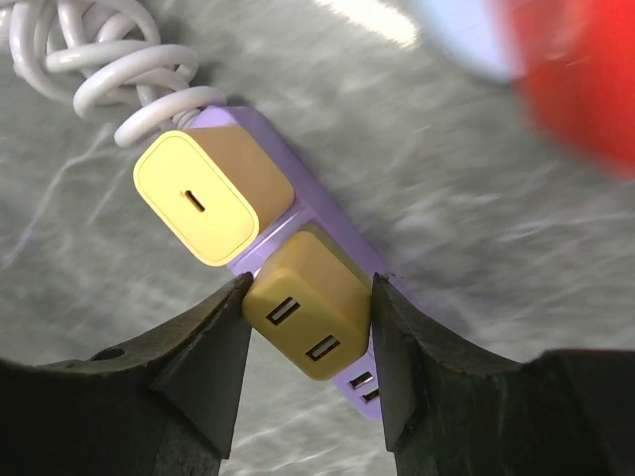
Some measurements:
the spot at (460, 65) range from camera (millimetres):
155
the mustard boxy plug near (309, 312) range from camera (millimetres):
123
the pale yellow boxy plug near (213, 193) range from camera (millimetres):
119
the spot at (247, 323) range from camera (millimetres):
130
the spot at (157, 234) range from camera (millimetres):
223
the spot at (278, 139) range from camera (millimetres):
178
